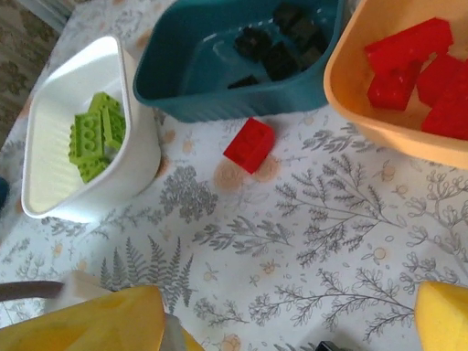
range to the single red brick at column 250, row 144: 35 cm.
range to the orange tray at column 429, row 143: 23 cm.
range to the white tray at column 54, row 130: 49 cm.
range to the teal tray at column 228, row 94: 33 cm.
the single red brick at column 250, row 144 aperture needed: 4 cm.
